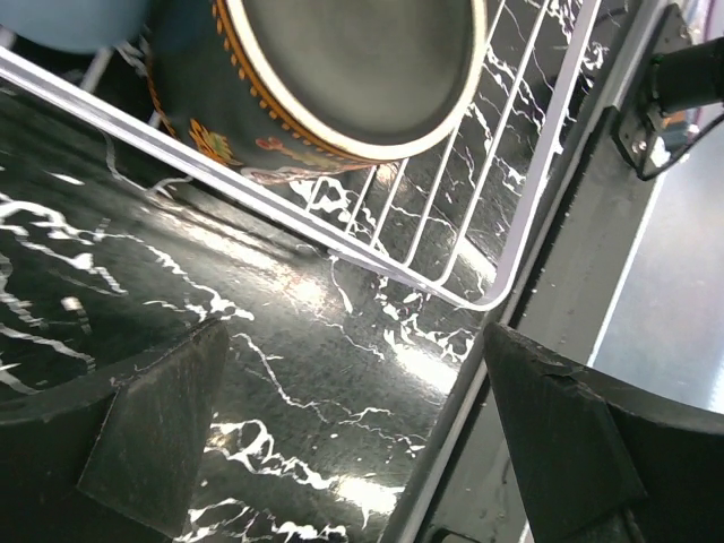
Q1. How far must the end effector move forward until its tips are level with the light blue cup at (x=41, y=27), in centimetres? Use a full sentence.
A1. Depth-wise, along the approach, the light blue cup at (x=41, y=27) lies in front of the fingers by 11.6cm.

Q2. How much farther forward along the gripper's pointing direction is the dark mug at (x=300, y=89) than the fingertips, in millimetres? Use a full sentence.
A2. For the fingertips to be even with the dark mug at (x=300, y=89), the arm must advance 43mm.

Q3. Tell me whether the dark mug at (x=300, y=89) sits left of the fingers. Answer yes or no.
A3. yes

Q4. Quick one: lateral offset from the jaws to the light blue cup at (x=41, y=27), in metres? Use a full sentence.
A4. Centering the tool tip on the light blue cup at (x=41, y=27) calls for a sideways translation of 0.134m to the left.

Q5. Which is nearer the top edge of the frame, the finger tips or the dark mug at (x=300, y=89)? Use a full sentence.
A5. The dark mug at (x=300, y=89) is closer to the top edge than the finger tips.

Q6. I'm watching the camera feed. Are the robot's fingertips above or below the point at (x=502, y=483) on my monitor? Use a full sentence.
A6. In the photo, the robot's fingertips are above the point at (x=502, y=483).

